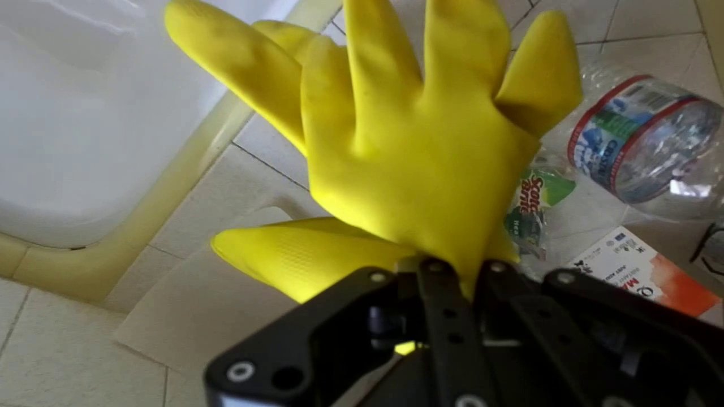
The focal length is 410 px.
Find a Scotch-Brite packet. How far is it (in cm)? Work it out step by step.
Location: (546, 187)
Edges: (520, 249), (555, 163)
Size in pixels = √((555 - 520)² + (249 - 163)²) = 93 px
True size ≈ 9.4 cm
Depth = focal length · true size / size in pixels = 410 · 9.4 / 93 = 41.4 cm
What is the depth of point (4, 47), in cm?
25.8
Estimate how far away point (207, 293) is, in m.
0.366
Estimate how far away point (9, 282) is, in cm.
29.9
